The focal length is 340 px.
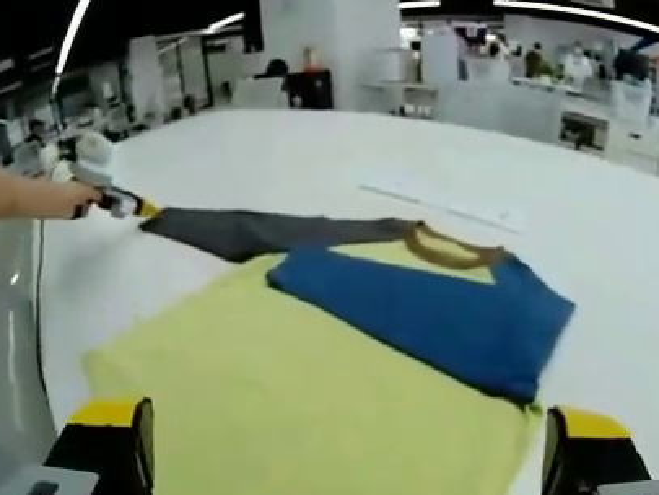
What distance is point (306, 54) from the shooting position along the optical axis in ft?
8.584

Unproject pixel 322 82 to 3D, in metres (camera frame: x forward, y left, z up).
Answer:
(2.634, 0.062, 1.368)

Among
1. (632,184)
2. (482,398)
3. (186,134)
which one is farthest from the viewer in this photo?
(186,134)

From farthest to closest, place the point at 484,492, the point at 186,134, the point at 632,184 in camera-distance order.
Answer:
1. the point at 186,134
2. the point at 632,184
3. the point at 484,492

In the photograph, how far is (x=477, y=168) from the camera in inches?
25.70

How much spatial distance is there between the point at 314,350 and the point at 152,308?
0.686 ft

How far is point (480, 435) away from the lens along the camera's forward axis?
204 millimetres

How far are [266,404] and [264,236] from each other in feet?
0.870

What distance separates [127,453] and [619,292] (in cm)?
45.4

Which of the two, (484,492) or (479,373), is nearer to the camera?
(484,492)

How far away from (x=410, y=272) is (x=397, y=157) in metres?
0.442

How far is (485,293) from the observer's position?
0.328m

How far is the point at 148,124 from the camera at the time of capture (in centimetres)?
463.3

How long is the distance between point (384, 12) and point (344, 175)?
300.0 centimetres

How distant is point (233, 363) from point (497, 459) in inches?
8.96

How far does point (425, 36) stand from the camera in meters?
2.085

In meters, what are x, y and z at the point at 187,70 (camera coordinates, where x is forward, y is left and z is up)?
(4.684, 2.288, 2.816)

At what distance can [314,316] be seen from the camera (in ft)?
1.079

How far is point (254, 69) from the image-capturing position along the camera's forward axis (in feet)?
10.743

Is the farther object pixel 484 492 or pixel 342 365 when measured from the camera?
pixel 342 365

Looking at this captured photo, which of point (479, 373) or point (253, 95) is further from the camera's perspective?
point (253, 95)

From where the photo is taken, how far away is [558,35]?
373.7cm

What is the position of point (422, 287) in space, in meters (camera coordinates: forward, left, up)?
(0.347, -0.096, -0.041)
